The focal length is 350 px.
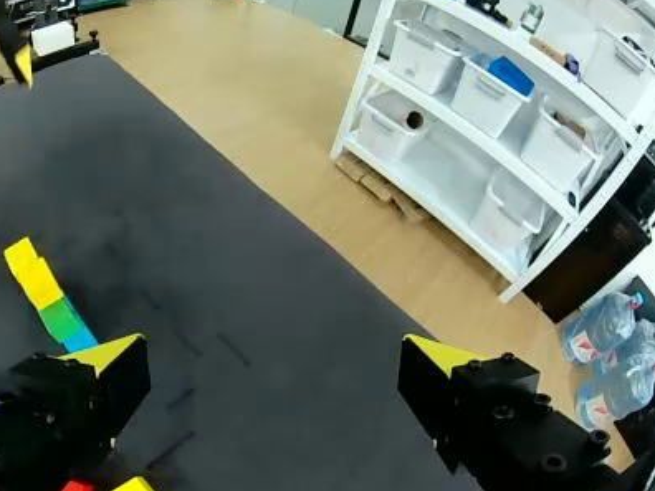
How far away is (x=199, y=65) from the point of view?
1986 millimetres

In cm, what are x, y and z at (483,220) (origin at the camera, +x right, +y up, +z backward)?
(67.7, 9.6, -140.4)

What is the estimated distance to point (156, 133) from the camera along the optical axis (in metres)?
0.493

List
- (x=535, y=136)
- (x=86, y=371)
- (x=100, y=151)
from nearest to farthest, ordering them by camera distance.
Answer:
(x=86, y=371), (x=100, y=151), (x=535, y=136)

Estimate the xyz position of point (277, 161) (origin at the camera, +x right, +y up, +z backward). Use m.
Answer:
(-0.237, 0.400, -1.616)

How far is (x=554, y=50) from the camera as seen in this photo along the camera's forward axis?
89.6 centimetres

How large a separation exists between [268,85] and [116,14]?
190.3 cm

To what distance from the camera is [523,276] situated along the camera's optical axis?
1357 millimetres

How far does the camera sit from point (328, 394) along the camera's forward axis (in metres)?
0.337

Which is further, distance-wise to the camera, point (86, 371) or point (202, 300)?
point (202, 300)

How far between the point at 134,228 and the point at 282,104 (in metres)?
1.746

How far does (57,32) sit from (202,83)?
106.7 centimetres

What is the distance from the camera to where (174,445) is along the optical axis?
0.260 metres

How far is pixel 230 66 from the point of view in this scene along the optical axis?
206.3cm

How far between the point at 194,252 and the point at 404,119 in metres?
1.311

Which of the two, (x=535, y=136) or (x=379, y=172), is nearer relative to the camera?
(x=535, y=136)

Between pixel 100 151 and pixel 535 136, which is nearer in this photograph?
pixel 100 151

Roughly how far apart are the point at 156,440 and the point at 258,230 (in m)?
0.278

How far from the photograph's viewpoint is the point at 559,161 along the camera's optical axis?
1.055 meters

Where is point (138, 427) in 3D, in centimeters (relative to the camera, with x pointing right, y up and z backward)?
(-16.8, -17.4, -25.7)

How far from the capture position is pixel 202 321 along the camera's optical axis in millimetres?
345

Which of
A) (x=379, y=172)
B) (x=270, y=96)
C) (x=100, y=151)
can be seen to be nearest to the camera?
(x=100, y=151)

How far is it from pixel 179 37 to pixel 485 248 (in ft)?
8.315
